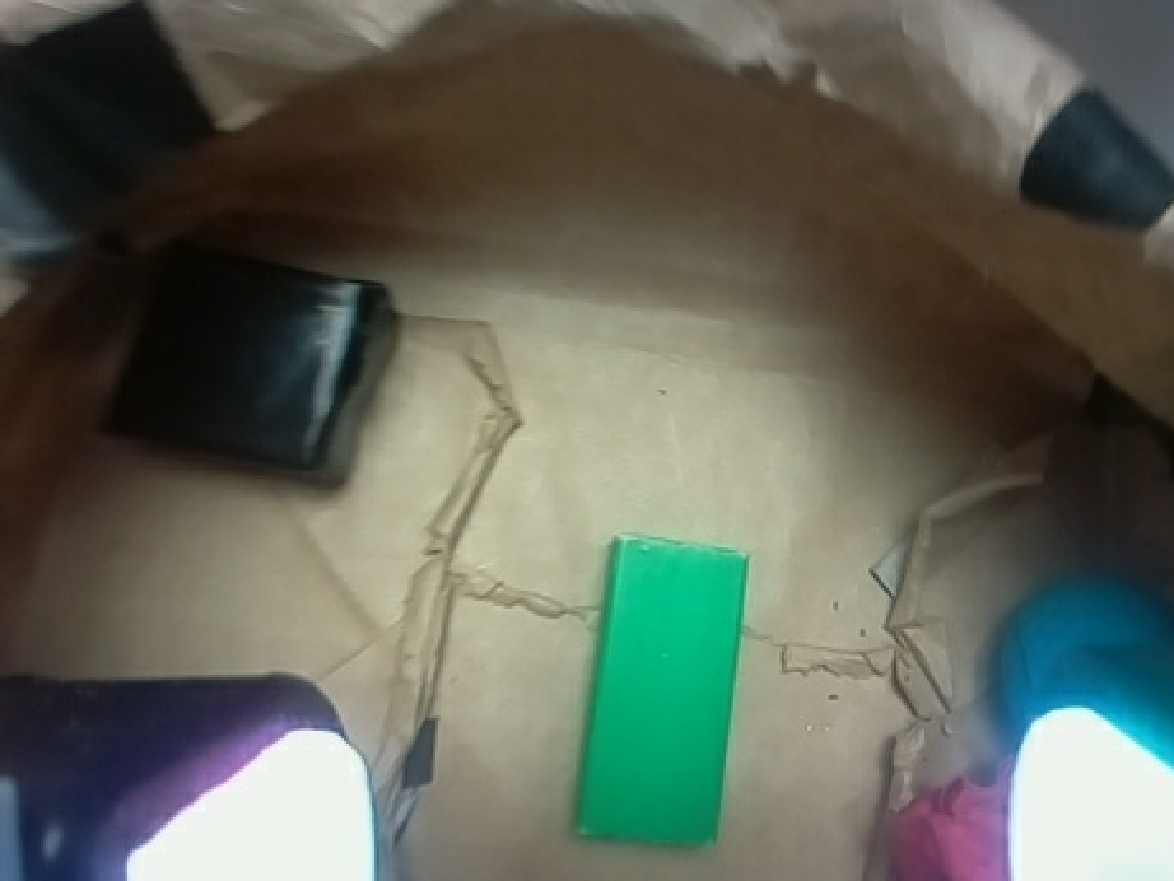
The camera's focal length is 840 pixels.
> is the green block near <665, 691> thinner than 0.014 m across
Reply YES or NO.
NO.
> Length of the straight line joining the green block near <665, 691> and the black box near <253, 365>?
0.112 m.
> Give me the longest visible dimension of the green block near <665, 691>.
0.062 m.
